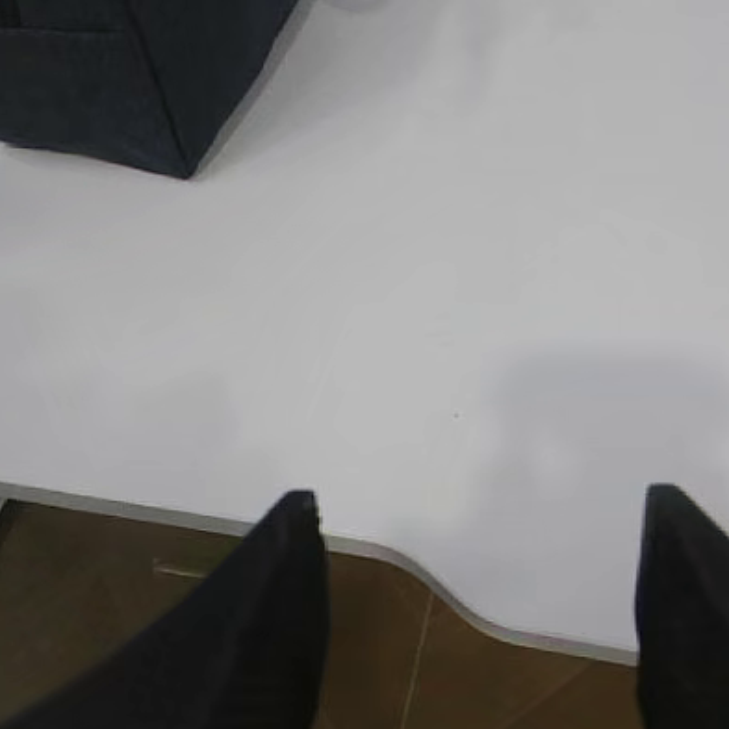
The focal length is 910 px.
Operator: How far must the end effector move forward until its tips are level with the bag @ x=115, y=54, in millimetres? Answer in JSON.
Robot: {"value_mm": 332}
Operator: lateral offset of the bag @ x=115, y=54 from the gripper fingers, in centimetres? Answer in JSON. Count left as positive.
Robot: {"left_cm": 15.3}
